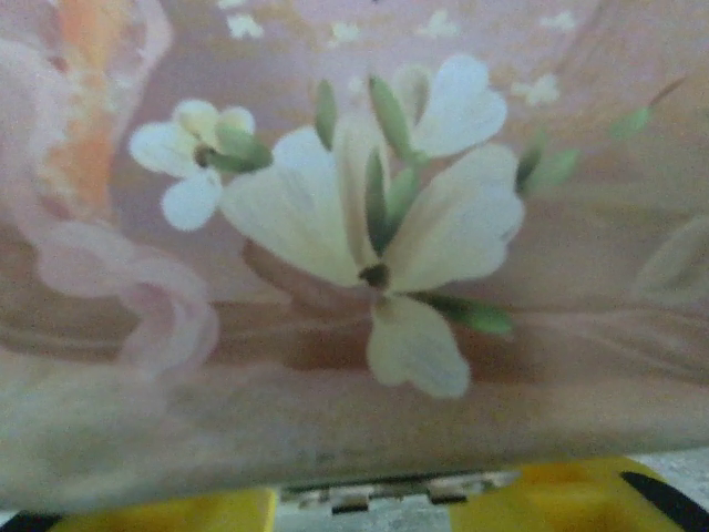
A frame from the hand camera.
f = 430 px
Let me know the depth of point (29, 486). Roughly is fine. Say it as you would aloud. Two inches.
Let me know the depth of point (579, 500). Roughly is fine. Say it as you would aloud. Two inches.
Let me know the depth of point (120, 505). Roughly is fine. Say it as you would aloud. Two inches.
